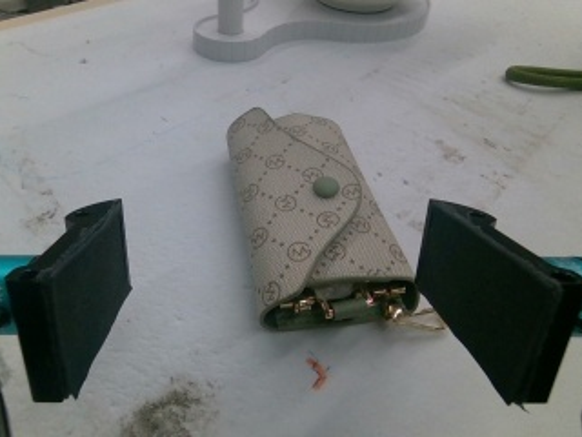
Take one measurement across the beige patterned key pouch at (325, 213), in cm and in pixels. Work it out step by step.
Physical size ≈ 5.5 cm
Endpoints: (246, 228), (375, 204)
Apparent size = √((375 − 246)² + (228 − 204)²) = 131 px
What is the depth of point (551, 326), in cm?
6.7
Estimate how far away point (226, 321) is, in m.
0.151
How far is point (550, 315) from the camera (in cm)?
6.6
